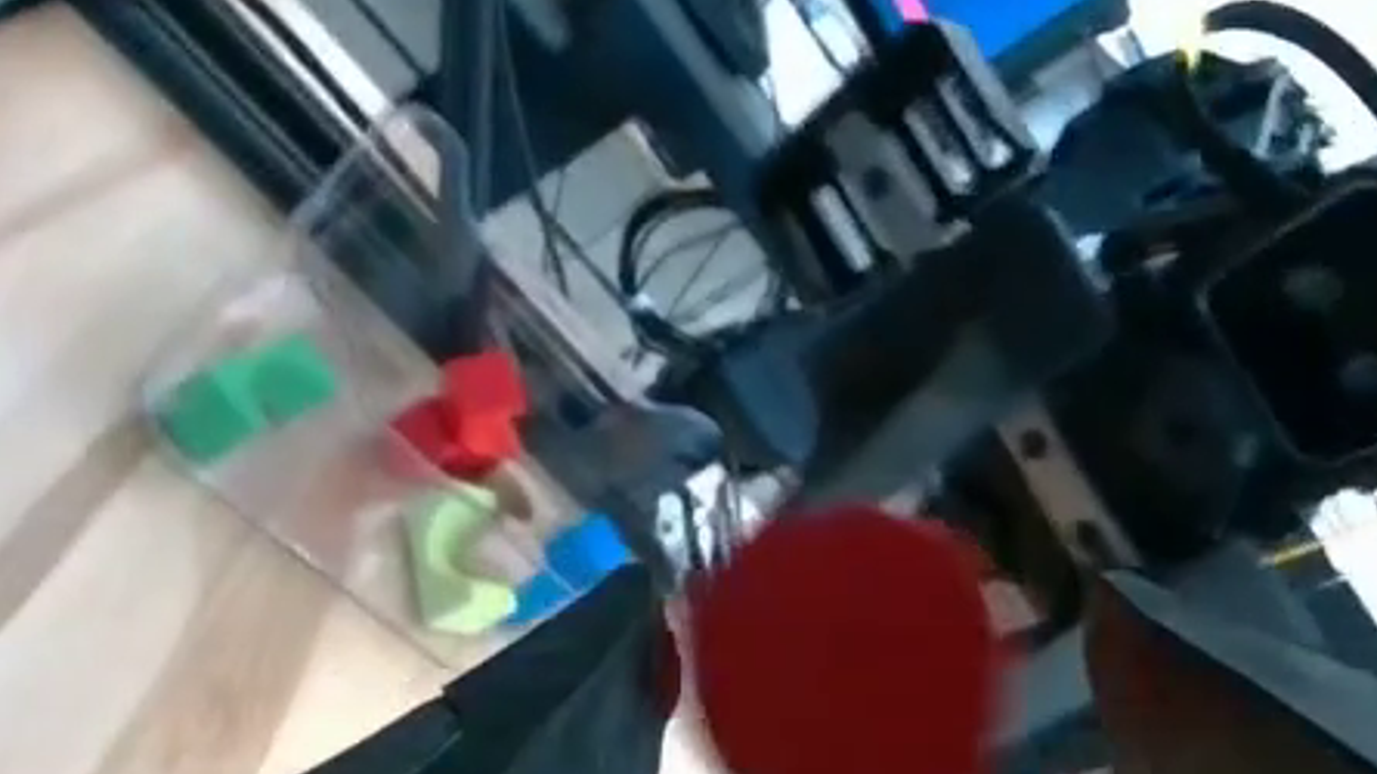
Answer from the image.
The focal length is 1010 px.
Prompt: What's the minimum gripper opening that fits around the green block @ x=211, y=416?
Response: Close to 3.3 centimeters.

